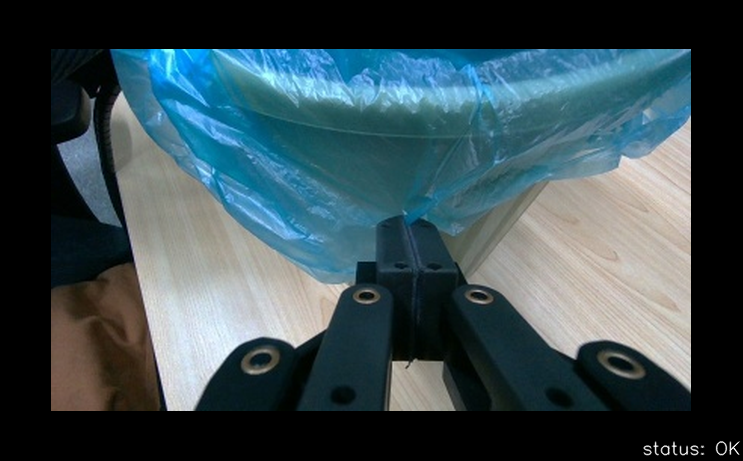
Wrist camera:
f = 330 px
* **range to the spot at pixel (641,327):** 9.4 inches
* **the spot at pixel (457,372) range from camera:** 2.9 inches
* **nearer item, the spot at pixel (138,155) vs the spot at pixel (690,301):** the spot at pixel (690,301)
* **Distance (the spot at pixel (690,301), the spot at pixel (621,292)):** 1.8 inches
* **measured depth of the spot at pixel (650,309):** 9.7 inches
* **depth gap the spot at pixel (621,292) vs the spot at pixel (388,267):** 6.8 inches
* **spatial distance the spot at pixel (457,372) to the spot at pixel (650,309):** 10.2 inches
